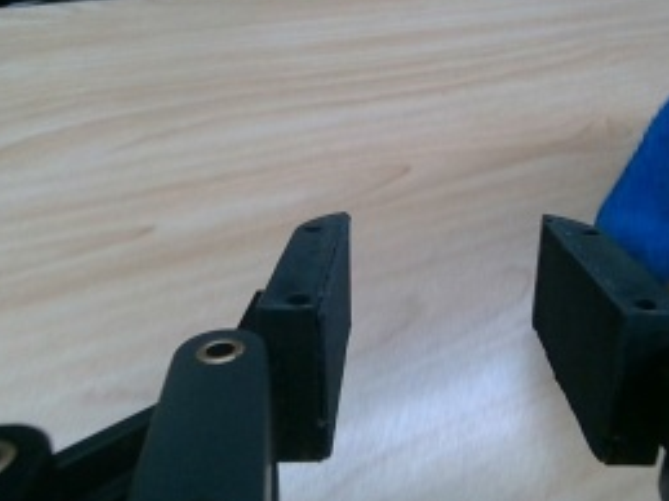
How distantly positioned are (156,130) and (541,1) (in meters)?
0.244

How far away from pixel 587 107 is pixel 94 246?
220 mm

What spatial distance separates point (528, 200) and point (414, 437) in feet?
0.353

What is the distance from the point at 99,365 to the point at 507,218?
14.4 centimetres

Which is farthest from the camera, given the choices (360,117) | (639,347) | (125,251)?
(360,117)

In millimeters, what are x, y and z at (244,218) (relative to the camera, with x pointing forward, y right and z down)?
(205, -32, -12)

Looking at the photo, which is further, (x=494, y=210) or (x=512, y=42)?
(x=512, y=42)

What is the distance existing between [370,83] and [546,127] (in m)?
0.084

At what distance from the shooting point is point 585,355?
81 millimetres

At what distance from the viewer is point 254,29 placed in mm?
294

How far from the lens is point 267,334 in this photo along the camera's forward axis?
0.245ft

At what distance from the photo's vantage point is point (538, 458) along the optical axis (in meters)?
0.148

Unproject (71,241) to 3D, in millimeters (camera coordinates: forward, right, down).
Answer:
(197, -88, -3)

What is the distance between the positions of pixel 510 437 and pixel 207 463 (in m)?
0.118

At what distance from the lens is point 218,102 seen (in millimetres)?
251

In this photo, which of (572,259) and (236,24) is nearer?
(572,259)

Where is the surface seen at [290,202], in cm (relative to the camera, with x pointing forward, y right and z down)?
(21.1, -1.6, -1.8)

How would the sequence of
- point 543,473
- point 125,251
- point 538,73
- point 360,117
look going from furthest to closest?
point 538,73
point 360,117
point 125,251
point 543,473

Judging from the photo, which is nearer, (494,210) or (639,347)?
(639,347)

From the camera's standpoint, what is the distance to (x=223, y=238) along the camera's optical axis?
0.198m

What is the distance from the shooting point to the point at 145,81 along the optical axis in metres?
0.260

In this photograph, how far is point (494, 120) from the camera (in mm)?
247

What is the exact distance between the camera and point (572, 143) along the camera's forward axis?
0.237m
